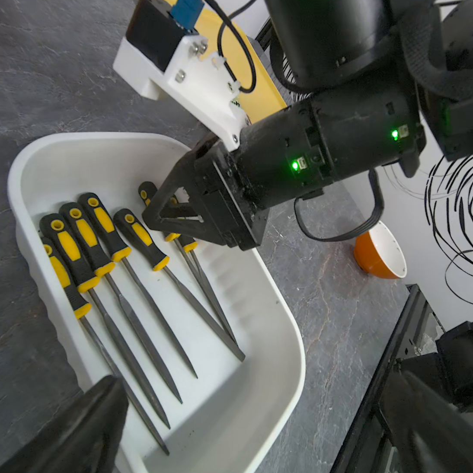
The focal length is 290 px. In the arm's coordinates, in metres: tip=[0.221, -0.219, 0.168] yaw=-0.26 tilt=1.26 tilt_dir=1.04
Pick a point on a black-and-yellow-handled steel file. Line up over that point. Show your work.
Black-and-yellow-handled steel file: at (55, 228)
Spot straight below the gripper: (95, 433)
Error right in the image ≈ -0.073 m
Error up in the image ≈ 0.113 m
Image right, in the arm's axes = (cos(yaw), sin(yaw)) = (cos(-0.26), sin(-0.26)) = (0.966, -0.257)
Image up, in the arm's axes = (-sin(yaw), cos(yaw)) = (0.257, 0.966)
Move = error right × image right + error up × image up = -0.073 × (0.966, -0.257) + 0.113 × (0.257, 0.966) = (-0.041, 0.128) m
Target = tip + move = (0.221, -0.219) + (-0.041, 0.128) = (0.180, -0.091) m
Length of the move = √((-0.041)² + 0.128²) = 0.134 m
Lined up before moving (within 0.02 m)? 0.134 ≥ 0.02, so no
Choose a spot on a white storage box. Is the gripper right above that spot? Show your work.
White storage box: at (231, 416)
Spot straight below the gripper: (95, 433)
Error right in the image ≈ 0.098 m
Error up in the image ≈ 0.016 m
Image right, in the arm's axes = (cos(yaw), sin(yaw)) = (cos(-0.26), sin(-0.26)) = (0.966, -0.257)
Image up, in the arm's axes = (-sin(yaw), cos(yaw)) = (0.257, 0.966)
Move = error right × image right + error up × image up = 0.098 × (0.966, -0.257) + 0.016 × (0.257, 0.966) = (0.099, -0.010) m
Target = tip + move = (0.221, -0.219) + (0.099, -0.010) = (0.320, -0.229) m
Length of the move = √(0.099² + (-0.010)²) = 0.100 m
Lined up (within 0.02 m)? 0.100 ≥ 0.02, so no
